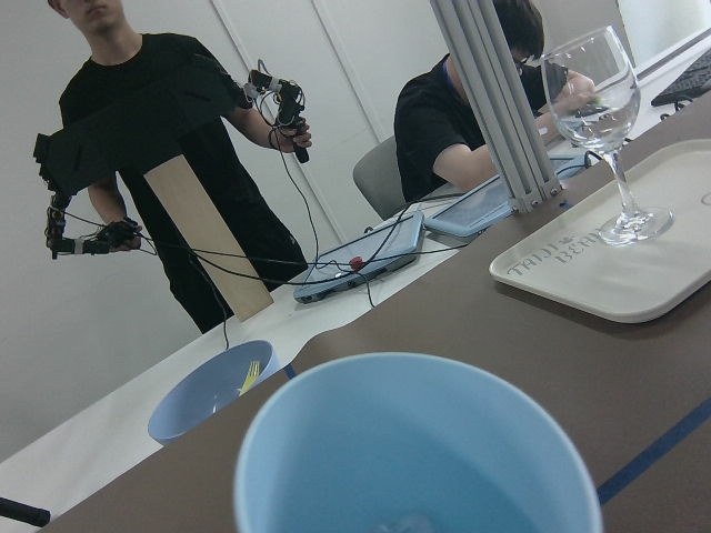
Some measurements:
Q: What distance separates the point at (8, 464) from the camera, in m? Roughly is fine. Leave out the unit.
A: 1.14
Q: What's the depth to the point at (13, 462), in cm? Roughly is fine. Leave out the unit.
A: 114
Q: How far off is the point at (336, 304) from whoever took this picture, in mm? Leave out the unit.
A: 1010
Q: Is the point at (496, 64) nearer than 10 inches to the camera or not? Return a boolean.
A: False
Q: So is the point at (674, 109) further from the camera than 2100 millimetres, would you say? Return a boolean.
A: False
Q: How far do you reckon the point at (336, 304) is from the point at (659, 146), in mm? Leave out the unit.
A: 597
